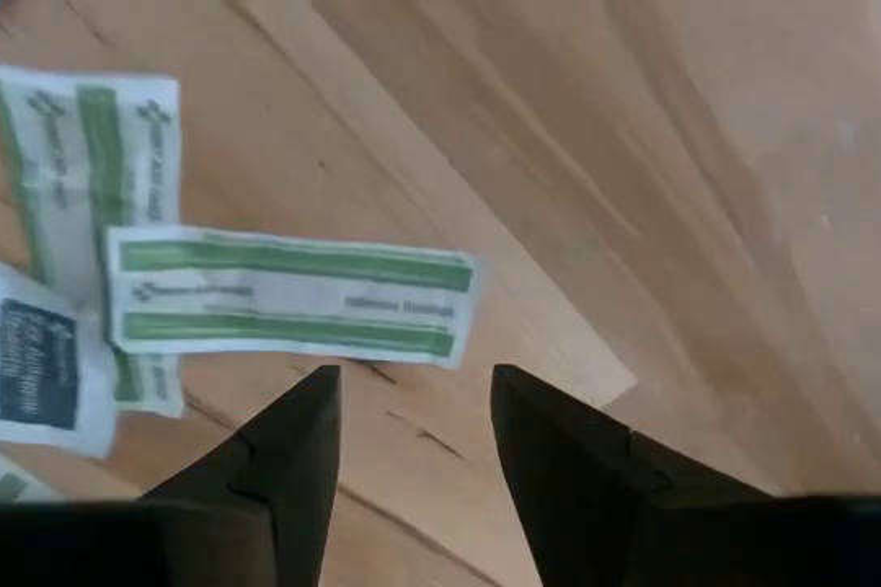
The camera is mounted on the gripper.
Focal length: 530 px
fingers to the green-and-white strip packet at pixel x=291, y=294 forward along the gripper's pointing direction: 3.0 centimeters.
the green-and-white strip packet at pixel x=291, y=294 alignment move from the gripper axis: 3.1 centimeters left / 0.9 centimeters up.
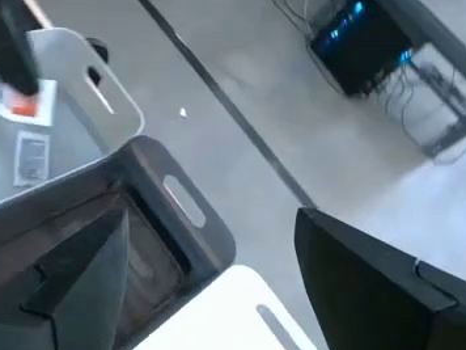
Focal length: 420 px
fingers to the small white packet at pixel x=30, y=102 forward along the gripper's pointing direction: 17.8 centimeters.
